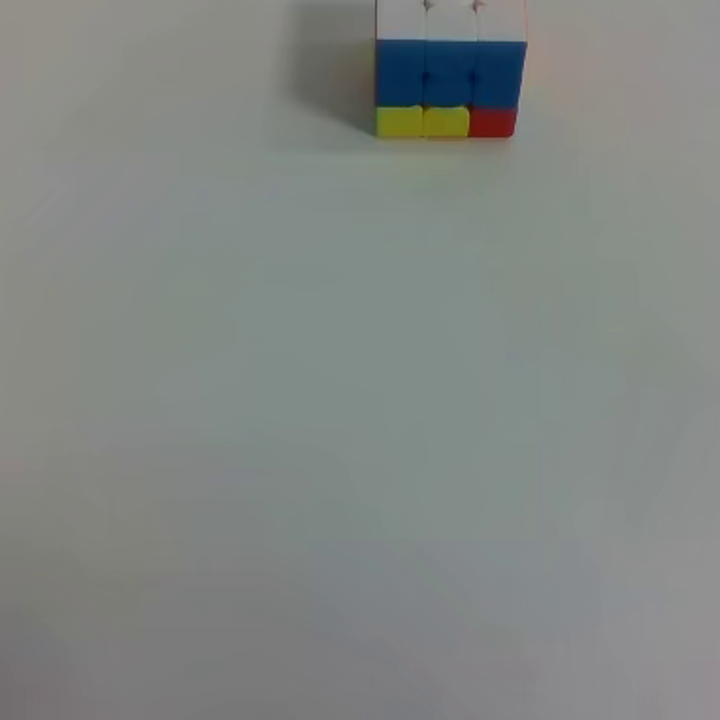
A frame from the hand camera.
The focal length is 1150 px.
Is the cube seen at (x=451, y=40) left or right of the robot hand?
right
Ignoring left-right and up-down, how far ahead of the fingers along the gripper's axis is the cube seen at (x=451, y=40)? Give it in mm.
about 314 mm
